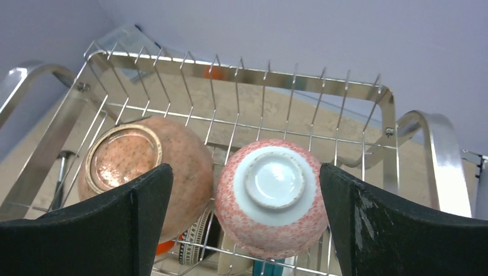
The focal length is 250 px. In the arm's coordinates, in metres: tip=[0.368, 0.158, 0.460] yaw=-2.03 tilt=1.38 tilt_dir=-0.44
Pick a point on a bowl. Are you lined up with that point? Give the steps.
Bowl: at (270, 208)
Spot straight below the gripper: (251, 193)
Error right in the image ≈ 0.015 m
Error up in the image ≈ -0.012 m
Image right, in the arm's axes = (cos(yaw), sin(yaw)) = (cos(-2.03), sin(-2.03)) = (-0.443, -0.896)
Image up, in the arm's axes = (-sin(yaw), cos(yaw)) = (0.896, -0.443)
Move = error right · image right + error up · image up = 0.015 · (-0.443, -0.896) + (-0.012) · (0.896, -0.443) = (-0.017, -0.008) m
Goal = tip + move = (0.368, 0.158) + (-0.017, -0.008) = (0.351, 0.150) m
Length of the move = √((-0.017)² + (-0.008)²) = 0.019 m
Lined up (within 0.02 m)? 0.019 < 0.02, so yes
